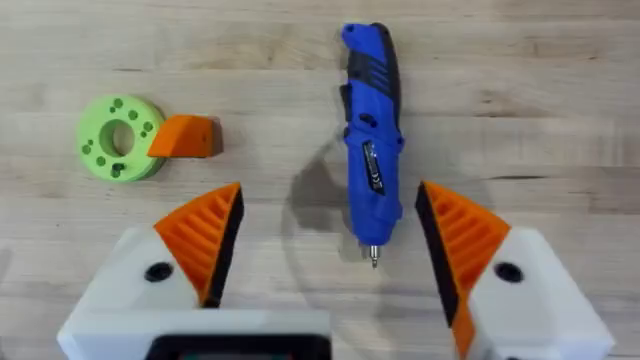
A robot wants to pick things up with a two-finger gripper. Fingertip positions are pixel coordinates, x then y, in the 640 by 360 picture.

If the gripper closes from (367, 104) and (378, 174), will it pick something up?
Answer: No

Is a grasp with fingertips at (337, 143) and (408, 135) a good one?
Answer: Yes

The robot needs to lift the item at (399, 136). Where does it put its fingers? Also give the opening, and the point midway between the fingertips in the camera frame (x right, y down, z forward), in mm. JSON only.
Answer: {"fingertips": [[333, 138], [412, 133]], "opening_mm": 75, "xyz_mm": [46, -37, 351]}

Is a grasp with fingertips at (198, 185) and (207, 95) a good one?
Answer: No

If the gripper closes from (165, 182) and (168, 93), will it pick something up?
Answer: Yes

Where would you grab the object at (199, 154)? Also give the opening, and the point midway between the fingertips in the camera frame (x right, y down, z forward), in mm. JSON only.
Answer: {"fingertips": [[180, 170], [187, 108]], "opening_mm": 54, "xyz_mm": [-122, -30, 317]}

